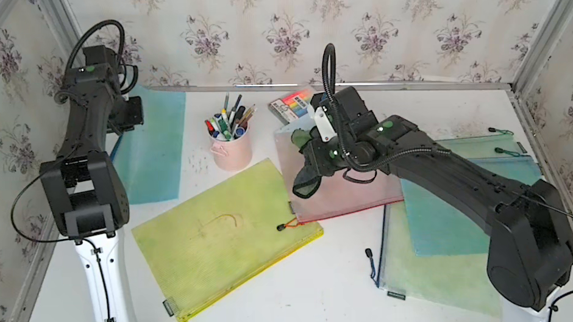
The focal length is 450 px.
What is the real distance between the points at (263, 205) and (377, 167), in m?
0.412
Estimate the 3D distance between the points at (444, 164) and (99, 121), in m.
0.530
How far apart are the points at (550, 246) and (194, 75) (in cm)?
96.3
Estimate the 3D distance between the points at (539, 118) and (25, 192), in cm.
120.6
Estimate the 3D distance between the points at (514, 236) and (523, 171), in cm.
66.8
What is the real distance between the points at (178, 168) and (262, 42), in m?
0.394
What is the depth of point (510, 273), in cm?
51.3
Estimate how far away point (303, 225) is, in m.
0.969
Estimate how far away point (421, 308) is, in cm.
86.4
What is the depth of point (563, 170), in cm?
111.6
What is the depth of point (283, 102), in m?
1.185
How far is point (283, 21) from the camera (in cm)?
113.9
